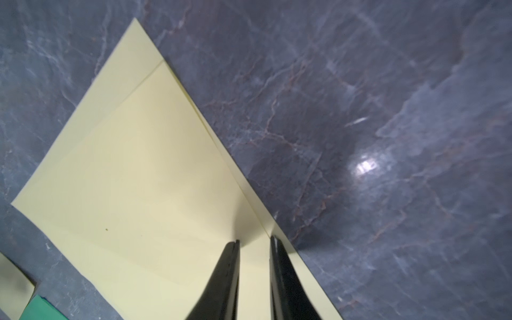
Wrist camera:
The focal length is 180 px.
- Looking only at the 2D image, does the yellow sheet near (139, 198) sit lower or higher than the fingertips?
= higher
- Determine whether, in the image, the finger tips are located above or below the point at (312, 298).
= above
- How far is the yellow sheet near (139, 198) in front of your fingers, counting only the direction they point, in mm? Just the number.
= 24
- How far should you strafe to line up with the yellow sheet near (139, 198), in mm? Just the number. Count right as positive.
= -70
